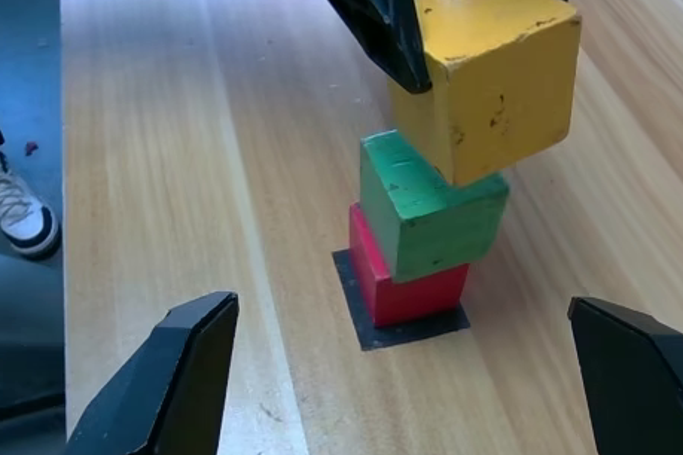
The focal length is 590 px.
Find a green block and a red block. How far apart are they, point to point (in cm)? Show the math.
Green block: pixel (429, 207), depth ~ 19.3 cm
Red block: pixel (402, 289), depth ~ 23.6 cm
Difference across the image ~ 2.8 cm
Depth difference = 23.6 - 19.3 = 4.3 cm
Distance = sqrt(difference across the image**2 + depth difference**2) = sqrt(2.8**2 + 4.3**2) = 5.1 cm
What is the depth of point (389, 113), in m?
0.331
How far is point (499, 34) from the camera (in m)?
0.147
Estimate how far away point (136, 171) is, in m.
0.308
